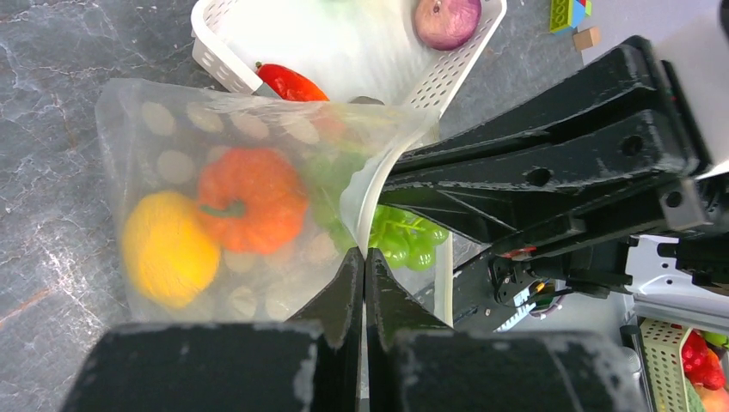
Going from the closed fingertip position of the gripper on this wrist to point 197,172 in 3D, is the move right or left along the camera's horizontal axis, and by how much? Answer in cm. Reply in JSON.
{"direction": "left", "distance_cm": 12.2}

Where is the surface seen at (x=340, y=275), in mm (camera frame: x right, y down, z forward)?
(-9, 20, 110)

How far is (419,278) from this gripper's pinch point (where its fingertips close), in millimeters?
330

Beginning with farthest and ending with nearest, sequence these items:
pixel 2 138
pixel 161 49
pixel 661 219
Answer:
pixel 161 49
pixel 2 138
pixel 661 219

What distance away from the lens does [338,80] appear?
39.7cm

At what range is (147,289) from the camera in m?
0.268

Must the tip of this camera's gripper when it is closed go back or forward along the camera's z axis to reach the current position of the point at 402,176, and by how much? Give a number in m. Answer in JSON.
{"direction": "forward", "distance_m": 0.023}

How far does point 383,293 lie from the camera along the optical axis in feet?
0.313

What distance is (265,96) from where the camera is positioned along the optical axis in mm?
277

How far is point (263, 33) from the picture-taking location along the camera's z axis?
35.5 cm

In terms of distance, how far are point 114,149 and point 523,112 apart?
297 millimetres

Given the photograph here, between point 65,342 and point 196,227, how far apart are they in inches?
5.57

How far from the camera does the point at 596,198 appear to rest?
15.0 cm

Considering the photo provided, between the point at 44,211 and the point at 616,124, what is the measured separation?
1.185 feet

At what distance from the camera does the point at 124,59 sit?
0.298 m

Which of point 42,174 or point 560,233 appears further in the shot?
point 42,174

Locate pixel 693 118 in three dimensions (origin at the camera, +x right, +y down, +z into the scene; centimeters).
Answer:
(11.8, -3.3, 13.5)

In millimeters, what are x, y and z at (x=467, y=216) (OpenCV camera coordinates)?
(52, 5, 199)

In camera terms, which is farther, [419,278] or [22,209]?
[419,278]

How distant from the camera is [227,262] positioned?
263 mm

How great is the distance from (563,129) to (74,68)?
340 millimetres

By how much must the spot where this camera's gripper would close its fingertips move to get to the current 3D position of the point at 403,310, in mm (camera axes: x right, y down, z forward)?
(9, 5, -65)

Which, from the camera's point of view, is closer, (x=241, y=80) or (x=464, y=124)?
(x=241, y=80)

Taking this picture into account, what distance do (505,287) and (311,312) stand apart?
1.678ft

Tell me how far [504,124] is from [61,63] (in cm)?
32.1

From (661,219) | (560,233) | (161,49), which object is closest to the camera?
(661,219)

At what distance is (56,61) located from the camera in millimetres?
275
